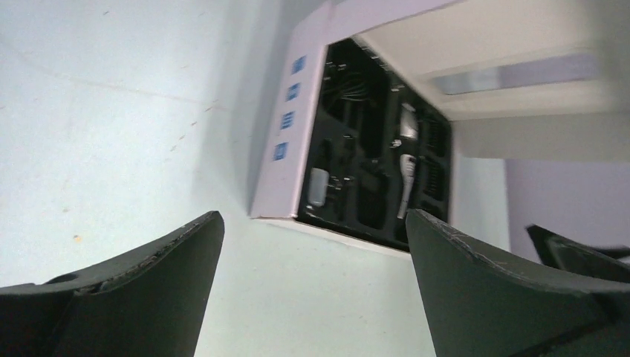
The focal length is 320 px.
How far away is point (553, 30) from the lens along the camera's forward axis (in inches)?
10.55

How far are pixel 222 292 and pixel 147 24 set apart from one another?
8.55 inches

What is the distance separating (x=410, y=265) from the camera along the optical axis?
17.77 inches

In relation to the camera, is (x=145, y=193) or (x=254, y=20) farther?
(x=254, y=20)

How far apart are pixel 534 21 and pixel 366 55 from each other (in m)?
0.149

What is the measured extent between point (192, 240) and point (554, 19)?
315 millimetres

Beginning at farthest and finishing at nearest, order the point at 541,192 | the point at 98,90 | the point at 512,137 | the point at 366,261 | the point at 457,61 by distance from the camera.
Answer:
1. the point at 541,192
2. the point at 512,137
3. the point at 366,261
4. the point at 457,61
5. the point at 98,90

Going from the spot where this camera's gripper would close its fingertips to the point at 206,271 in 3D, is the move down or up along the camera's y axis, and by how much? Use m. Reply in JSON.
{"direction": "down", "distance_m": 0.018}

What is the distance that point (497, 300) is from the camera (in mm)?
75

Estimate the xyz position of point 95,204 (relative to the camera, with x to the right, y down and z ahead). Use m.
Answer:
(-0.145, 0.017, 0.207)

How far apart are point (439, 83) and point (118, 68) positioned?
1.079ft

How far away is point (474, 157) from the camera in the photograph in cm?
47.2

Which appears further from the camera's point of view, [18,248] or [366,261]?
[366,261]

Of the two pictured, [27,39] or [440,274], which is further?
[27,39]

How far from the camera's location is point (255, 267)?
0.932 ft

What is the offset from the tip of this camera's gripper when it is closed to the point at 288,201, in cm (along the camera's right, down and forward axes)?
(-2.1, -0.2, 9.7)

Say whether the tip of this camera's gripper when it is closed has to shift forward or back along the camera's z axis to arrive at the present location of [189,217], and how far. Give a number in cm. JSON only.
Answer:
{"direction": "forward", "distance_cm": 9.9}

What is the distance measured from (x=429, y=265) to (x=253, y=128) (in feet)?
0.716

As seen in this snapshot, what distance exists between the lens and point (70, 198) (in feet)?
0.653

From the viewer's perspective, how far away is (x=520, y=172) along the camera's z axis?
76.7 centimetres

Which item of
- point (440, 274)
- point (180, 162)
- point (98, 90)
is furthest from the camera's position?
point (180, 162)

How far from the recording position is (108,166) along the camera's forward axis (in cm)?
21.4

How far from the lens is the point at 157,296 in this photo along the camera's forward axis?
3.51 inches

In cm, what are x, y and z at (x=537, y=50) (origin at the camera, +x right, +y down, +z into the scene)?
(20.5, -12.0, 29.4)

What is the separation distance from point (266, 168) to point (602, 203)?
741 mm

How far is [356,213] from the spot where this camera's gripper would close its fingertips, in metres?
0.162

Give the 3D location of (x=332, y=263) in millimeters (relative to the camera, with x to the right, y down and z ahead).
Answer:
(16, 92, 348)
